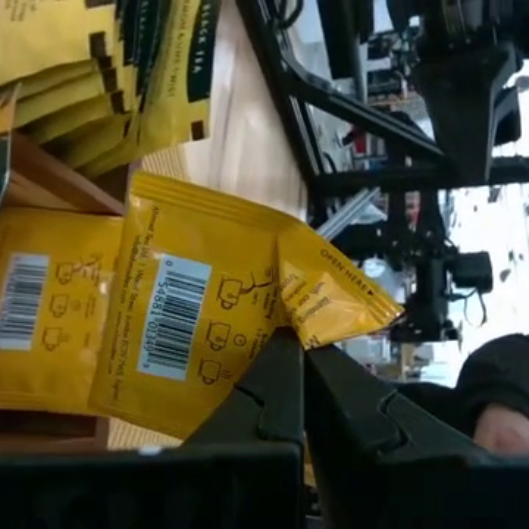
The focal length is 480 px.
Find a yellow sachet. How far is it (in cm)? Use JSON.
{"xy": [34, 335], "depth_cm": 14.5}
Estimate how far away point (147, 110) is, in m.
0.13
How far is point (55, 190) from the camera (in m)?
0.14
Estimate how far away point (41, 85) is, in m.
0.11
